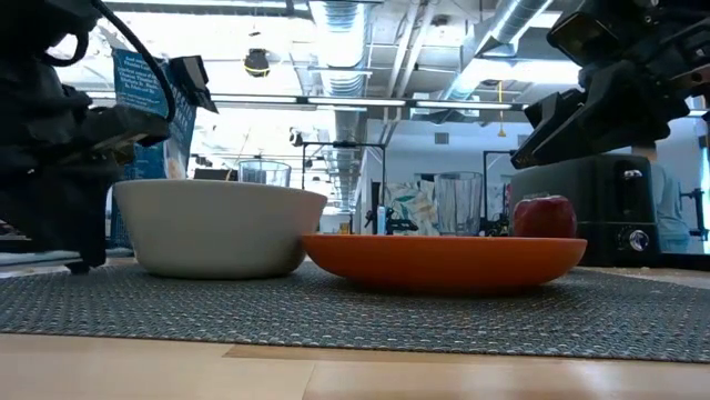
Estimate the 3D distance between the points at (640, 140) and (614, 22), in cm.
8.9
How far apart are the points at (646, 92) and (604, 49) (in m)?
0.068
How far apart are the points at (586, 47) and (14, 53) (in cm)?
42.6
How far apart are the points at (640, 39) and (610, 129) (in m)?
0.071
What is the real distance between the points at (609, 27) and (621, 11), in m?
0.011
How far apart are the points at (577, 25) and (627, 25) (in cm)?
3.2
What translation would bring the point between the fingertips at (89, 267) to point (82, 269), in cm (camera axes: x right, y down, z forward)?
-0.4, 0.1, -0.2
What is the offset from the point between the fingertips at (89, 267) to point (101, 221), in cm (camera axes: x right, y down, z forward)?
0.6, -3.6, 0.5
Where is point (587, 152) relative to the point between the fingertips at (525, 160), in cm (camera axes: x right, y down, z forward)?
3.1, -0.3, -2.6
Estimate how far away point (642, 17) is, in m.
0.249
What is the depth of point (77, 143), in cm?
24.1
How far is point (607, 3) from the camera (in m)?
0.253
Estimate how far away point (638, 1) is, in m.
0.241
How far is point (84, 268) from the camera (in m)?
0.285
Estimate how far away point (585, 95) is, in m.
0.301
